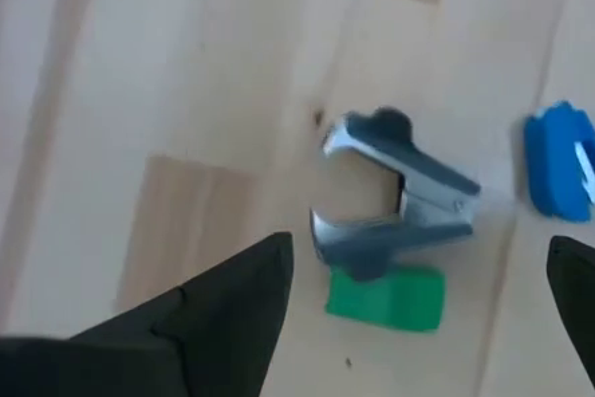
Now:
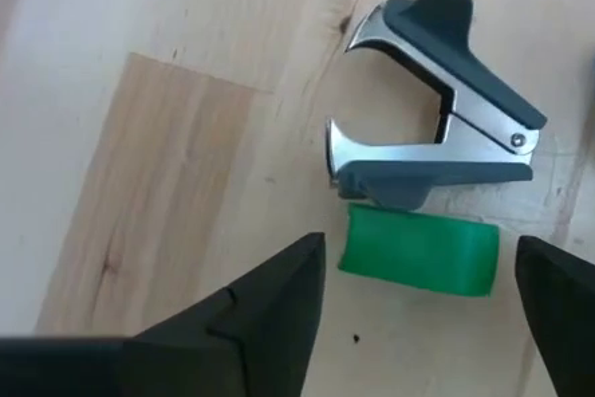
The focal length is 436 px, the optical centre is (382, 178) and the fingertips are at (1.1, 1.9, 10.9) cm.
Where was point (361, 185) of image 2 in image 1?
[339, 260]
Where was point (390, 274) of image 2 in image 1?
[364, 316]
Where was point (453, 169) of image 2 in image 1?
[409, 236]
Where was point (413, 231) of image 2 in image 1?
[380, 287]
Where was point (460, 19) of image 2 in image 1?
[403, 130]
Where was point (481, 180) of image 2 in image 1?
[431, 240]
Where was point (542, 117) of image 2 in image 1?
[476, 186]
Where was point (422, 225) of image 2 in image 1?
[387, 283]
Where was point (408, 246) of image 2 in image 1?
[377, 295]
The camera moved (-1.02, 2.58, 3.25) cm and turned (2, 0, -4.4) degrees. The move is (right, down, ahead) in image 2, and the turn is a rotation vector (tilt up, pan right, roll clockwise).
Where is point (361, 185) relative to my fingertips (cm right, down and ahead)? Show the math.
Match in image 1: (339, 260)
Lens distortion: small
Corrected for the turn = (339, 260) rotated by (-2, 0, 4.4) degrees = (332, 272)
Parallax in y = 272 - 185 = 87 px
Pixels from centre = 272 - 178 = 94 px
Depth = (focal length × move down - pixels from centre × move ahead) / parallax = (436 × 2.58 - 94 × 3.25) / 87 = (1124.88 - 305.5) / 87 = 819.38 / 87 = 9.4 cm
Right of the camera = (x - centre x) × depth / focal length = (361 - 382) × 9.4 / 436 = -0.5 cm
Down from the camera = (y - centre y) × depth / focal length = (185 - 178) × 9.4 / 436 = 0.2 cm
From the fingertips = (right, down, depth) - fingertips = (-0.5, 0.2, 9.4) - (1.1, 1.9, 10.9) = (-1.6, -1.7, -1.5) cm
Is that point where the fingertips would close? no
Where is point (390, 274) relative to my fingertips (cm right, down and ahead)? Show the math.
Match in image 1: (364, 316)
Lens distortion: small
Corrected for the turn = (364, 316) rotated by (-2, 0, 4.4) degrees = (353, 331)
Parallax in y = 331 - 274 = 57 px
Pixels from centre = 331 - 178 = 153 px
Depth = (focal length × move down - pixels from centre × move ahead) / parallax = (436 × 2.58 - 153 × 3.25) / 57 = (1124.88 - 497.25) / 57 = 627.63 / 57 = 11.0 cm
Right of the camera = (x - centre x) × depth / focal length = (390 - 382) × 11.0 / 436 = 0.2 cm
Down from the camera = (y - centre y) × depth / focal length = (274 - 178) × 11.0 / 436 = 2.4 cm
From the fingertips = (right, down, depth) - fingertips = (0.2, 2.4, 11.0) - (1.1, 1.9, 10.9) = (-0.9, 0.5, 0.1) cm
Is that point where the fingertips would close? yes
